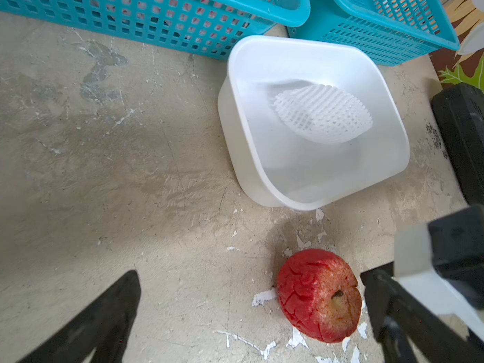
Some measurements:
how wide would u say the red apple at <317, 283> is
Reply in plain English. Somewhere near 6.6cm.
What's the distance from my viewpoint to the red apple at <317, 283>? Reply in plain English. It's roughly 18.3cm from the lens.
